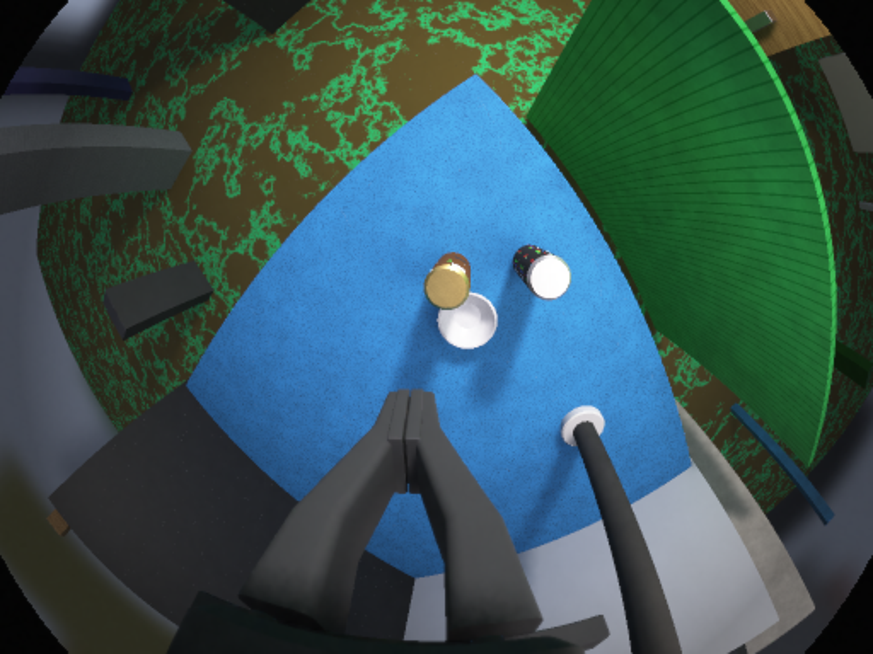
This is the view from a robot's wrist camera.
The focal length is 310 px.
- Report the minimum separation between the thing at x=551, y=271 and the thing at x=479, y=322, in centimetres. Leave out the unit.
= 5.8
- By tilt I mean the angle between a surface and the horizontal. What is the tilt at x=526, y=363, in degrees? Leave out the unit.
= 0
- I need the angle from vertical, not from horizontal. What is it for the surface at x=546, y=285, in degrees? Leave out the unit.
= 89
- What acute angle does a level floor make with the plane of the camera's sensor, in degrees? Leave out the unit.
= 21
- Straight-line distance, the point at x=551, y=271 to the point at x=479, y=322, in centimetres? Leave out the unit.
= 18.5
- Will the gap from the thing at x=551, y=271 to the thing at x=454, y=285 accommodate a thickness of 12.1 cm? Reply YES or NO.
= NO
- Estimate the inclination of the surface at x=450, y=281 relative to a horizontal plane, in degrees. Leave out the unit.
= 1
